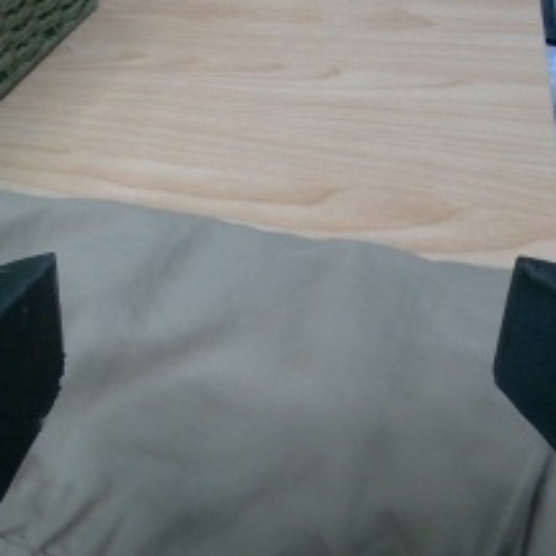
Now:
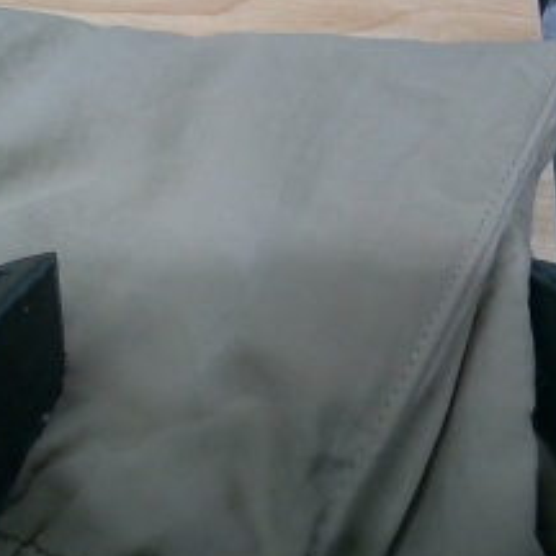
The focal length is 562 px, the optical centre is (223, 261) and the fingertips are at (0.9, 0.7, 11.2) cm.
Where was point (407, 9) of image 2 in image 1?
[461, 206]
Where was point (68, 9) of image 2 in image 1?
[193, 194]
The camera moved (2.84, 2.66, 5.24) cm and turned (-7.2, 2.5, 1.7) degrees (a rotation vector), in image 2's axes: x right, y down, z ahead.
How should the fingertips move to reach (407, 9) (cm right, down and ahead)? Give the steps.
Same point in image 1: (461, 206)
Lens distortion: small
Corrected for the turn = (461, 206) rotated by (7.2, -2.5, -1.7) degrees = (434, 128)
Parallax in y = 128 - 9 = 119 px
Pixels from centre = 128 - 261 = -133 px
Depth = (focal length * move down - pixels from centre * move ahead) / parallax = (562 * 2.66 - (-133) * 5.24) / 119 = (1494.92 - (-696.92)) / 119 = 2191.84 / 119 = 18.4 cm
Right of the camera ~ 6.1 cm
Down from the camera ~ -8.4 cm
From the fingertips = (right, down, depth) - fingertips = (6.1, -8.4, 18.4) - (0.9, 0.7, 11.2) = (5.2, -9.1, 7.2) cm
Would the fingertips close on that exact spot? no
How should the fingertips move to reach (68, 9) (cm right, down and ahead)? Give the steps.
Same point in image 1: (193, 194)
Lens distortion: small
Corrected for the turn = (193, 194) rotated by (7.2, -2.5, -1.7) degrees = (164, 122)
Parallax in y = 122 - 9 = 113 px
Pixels from centre = 122 - 261 = -139 px
Depth = (focal length * move down - pixels from centre * move ahead) / parallax = (562 * 2.66 - (-139) * 5.24) / 113 = (1494.92 - (-728.36)) / 113 = 2223.28 / 113 = 19.7 cm
Right of the camera = (x - centre x) * depth / focal length = (68 - 223) * 19.7 / 562 = -5.4 cm
Down from the camera = (y - centre y) * depth / focal length = (9 - 261) * 19.7 / 562 = -8.8 cm
From the fingertips = (right, down, depth) - fingertips = (-5.4, -8.8, 19.7) - (0.9, 0.7, 11.2) = (-6.3, -9.5, 8.5) cm
Would the fingertips close on that exact spot? no
